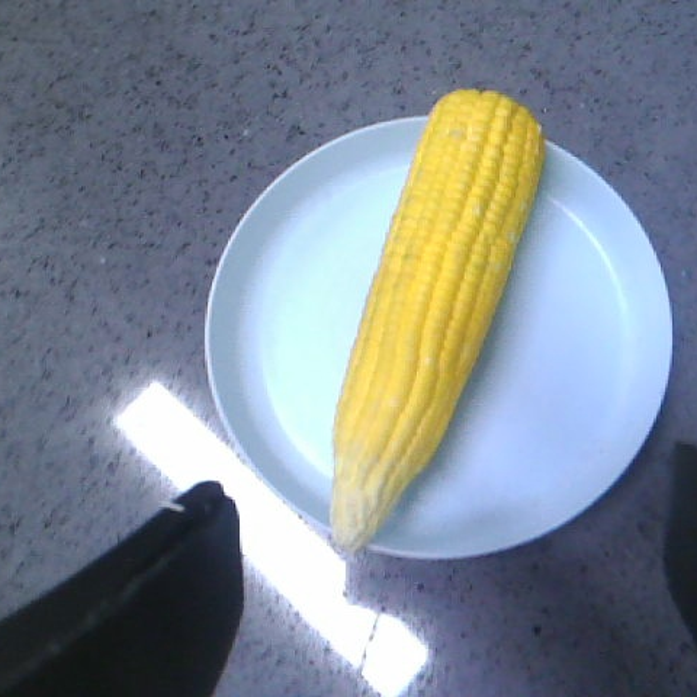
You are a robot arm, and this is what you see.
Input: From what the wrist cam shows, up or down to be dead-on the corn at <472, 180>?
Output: up
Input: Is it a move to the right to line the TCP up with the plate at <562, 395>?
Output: yes
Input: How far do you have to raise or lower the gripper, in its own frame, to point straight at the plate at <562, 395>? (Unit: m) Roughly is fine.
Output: down 0.06 m
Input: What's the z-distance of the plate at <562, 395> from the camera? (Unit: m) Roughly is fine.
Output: 0.29 m
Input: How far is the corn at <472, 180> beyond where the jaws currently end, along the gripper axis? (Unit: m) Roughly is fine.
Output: 0.17 m
